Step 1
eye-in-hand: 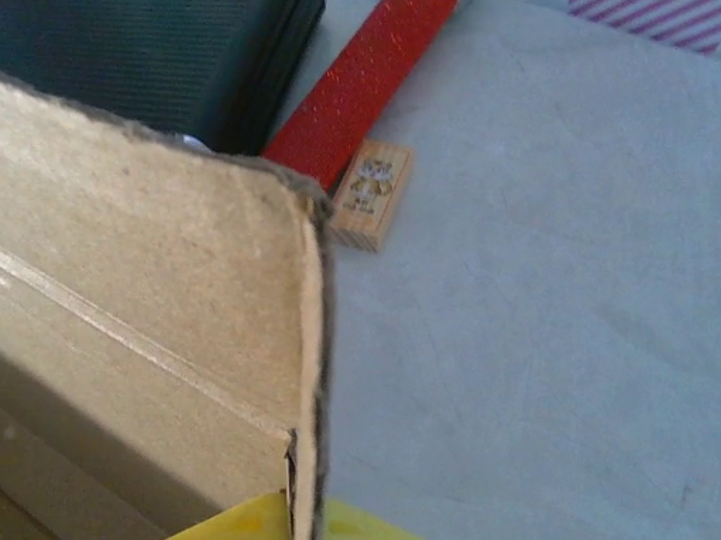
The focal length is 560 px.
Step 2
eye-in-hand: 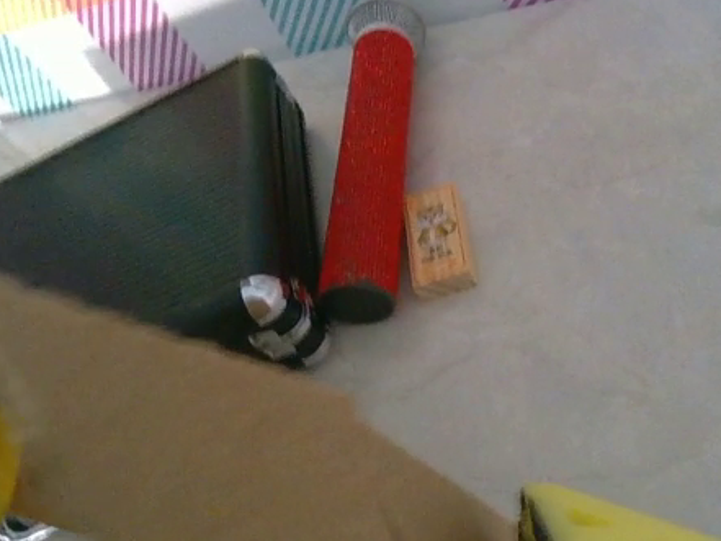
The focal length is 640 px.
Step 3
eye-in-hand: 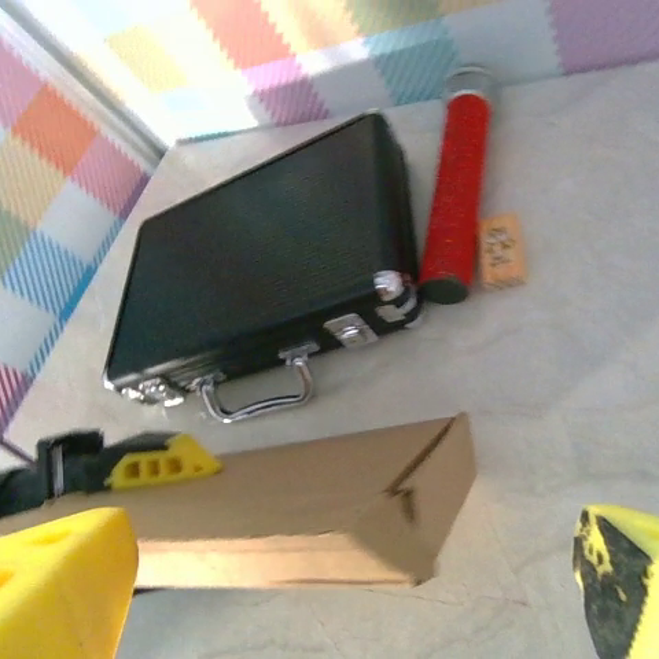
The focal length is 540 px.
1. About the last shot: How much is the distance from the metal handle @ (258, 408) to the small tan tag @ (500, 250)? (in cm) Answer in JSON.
{"result_cm": 23.1}
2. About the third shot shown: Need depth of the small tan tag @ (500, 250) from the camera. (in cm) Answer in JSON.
{"result_cm": 40.1}
